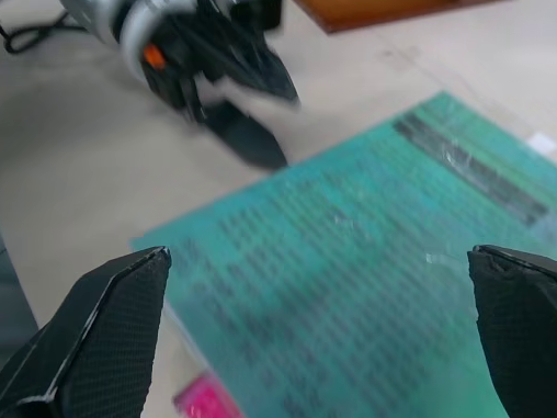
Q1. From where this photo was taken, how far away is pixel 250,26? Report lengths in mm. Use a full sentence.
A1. Judging by eye, pixel 250,26 is 277 millimeters from the camera.

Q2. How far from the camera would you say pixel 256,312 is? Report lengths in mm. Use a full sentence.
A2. The range from the camera to pixel 256,312 is 180 millimeters.

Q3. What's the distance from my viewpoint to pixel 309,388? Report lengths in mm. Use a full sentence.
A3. The depth of pixel 309,388 is 163 millimeters.

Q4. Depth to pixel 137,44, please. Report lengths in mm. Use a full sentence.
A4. From where the picture was taken, pixel 137,44 is about 257 millimeters away.

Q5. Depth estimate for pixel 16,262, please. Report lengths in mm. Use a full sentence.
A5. From where the picture was taken, pixel 16,262 is about 233 millimeters away.

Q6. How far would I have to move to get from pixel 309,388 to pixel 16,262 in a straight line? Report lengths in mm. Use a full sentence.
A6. distance from pixel 309,388 to pixel 16,262 is roughly 174 millimeters

